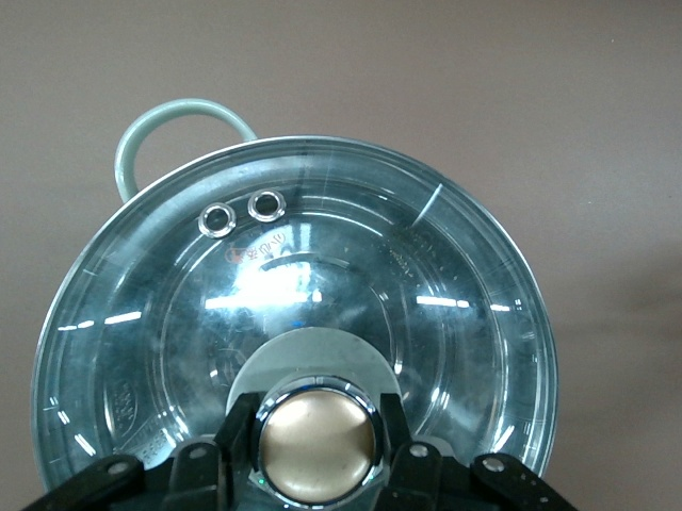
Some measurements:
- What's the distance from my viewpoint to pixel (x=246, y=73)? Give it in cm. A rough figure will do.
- approx. 32 centimeters
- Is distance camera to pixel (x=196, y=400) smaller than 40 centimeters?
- yes
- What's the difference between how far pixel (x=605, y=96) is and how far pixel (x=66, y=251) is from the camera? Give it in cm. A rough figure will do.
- approx. 5 centimeters
